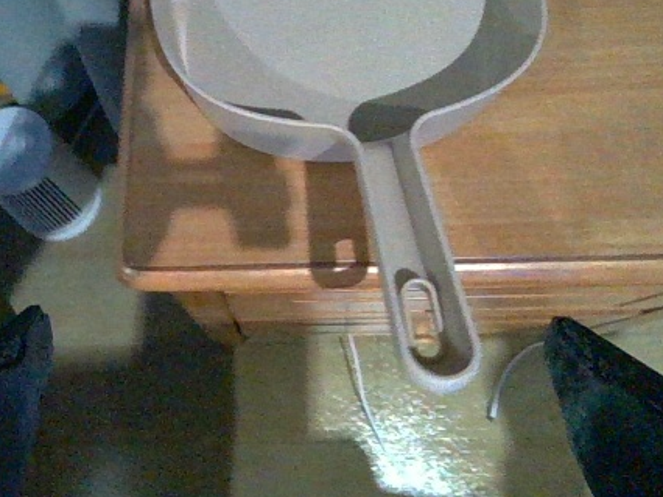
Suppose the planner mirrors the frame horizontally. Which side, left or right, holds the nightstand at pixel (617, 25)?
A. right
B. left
B.
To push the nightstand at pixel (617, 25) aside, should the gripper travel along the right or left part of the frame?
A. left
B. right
B.
